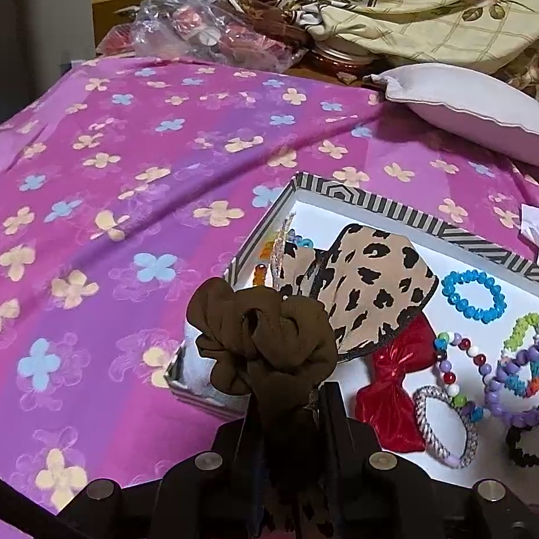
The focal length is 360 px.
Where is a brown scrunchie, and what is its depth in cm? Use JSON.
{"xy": [273, 348], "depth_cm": 9.4}
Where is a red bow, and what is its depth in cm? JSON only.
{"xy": [382, 405], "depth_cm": 21.2}
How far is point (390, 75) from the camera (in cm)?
52.6
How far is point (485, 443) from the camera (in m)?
0.221
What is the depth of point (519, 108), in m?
0.399
